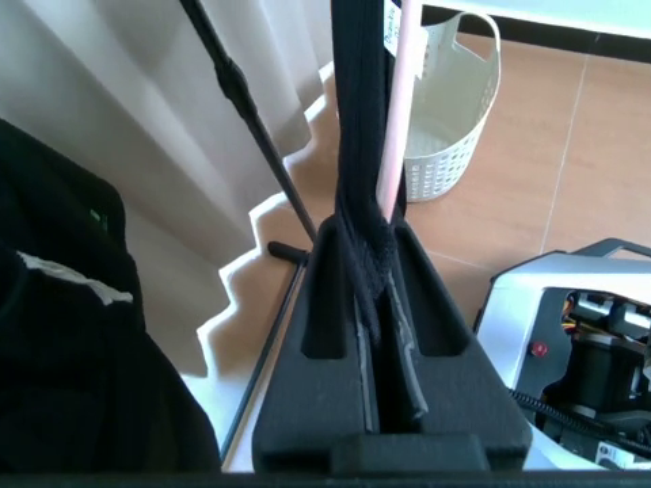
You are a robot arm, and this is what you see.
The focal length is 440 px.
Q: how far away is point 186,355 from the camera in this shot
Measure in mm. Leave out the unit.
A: 1200
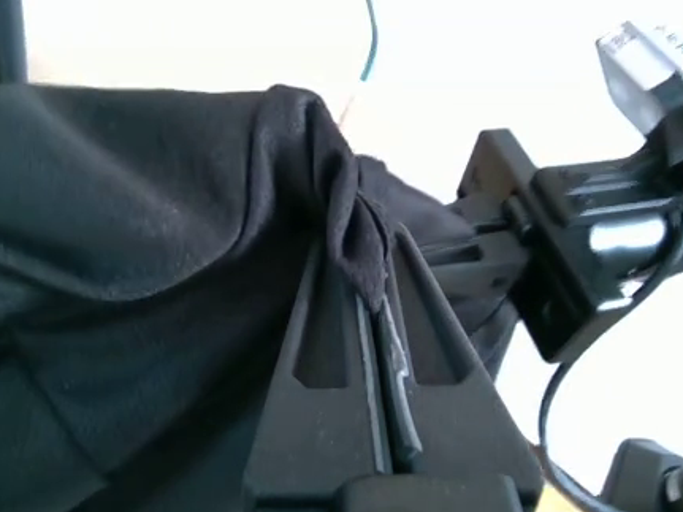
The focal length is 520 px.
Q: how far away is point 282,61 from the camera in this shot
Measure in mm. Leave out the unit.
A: 904
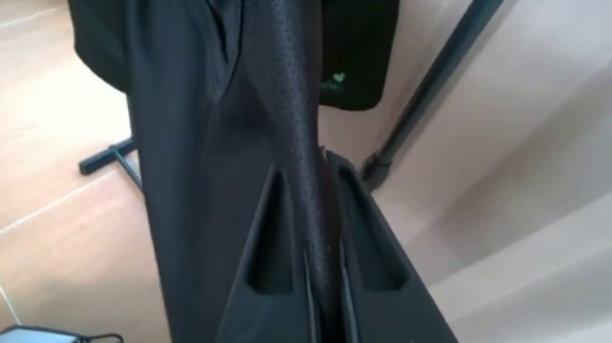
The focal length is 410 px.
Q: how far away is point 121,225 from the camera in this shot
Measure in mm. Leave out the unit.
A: 1213
